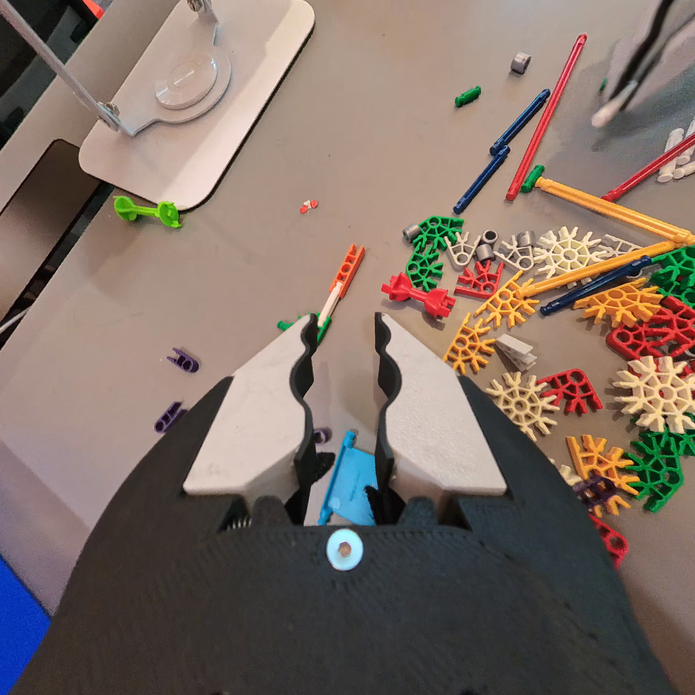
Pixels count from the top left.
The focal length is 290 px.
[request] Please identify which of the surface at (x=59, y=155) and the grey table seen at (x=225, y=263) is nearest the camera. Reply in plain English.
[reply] The grey table seen at (x=225, y=263) is the nearer one.
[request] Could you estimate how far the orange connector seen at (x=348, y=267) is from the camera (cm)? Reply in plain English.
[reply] Close to 20.3 cm.
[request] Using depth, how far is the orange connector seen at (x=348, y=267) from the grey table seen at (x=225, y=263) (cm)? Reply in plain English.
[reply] Roughly 9.9 cm.
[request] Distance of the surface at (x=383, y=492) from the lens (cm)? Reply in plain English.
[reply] It's about 16.6 cm away.
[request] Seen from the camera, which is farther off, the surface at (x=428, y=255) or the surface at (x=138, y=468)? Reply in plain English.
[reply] My answer is the surface at (x=428, y=255).
